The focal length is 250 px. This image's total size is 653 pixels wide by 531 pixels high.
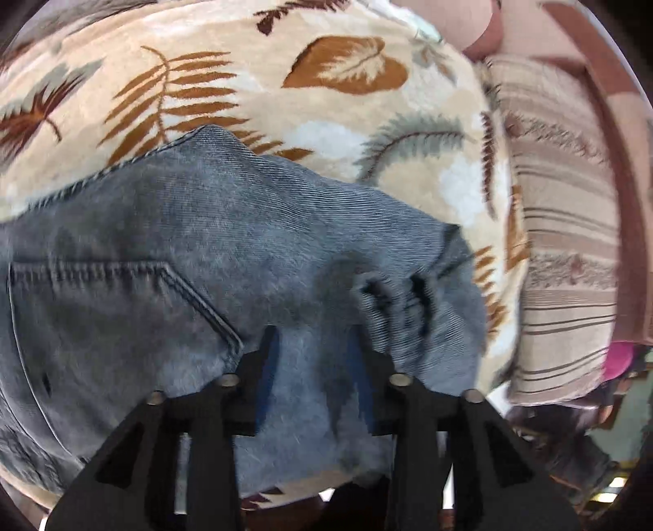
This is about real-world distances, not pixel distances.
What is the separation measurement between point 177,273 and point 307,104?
168 millimetres

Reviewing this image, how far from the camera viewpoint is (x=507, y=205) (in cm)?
31.9

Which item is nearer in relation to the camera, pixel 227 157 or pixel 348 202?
pixel 227 157

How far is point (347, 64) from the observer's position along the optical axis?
201 mm

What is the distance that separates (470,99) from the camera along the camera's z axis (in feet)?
1.004

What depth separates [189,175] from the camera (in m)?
0.120

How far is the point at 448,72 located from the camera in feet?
0.946

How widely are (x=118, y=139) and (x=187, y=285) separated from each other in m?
0.123

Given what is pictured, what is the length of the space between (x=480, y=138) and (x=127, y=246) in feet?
1.504

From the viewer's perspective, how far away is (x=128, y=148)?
0.404ft

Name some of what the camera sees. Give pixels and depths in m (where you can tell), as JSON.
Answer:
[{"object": "faded blue-grey denim pants", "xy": [212, 262], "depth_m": 0.128}, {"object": "striped beige cushion", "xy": [571, 245]}]

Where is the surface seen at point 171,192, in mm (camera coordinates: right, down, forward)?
(-77, -41, 115)

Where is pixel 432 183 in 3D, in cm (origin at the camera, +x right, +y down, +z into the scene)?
(12.7, -9.1, 24.0)

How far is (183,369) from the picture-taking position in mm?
117

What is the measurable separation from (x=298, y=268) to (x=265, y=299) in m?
0.027

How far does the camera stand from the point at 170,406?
0.211 ft

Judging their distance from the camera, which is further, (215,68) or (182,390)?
(215,68)

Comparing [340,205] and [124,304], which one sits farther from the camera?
[340,205]
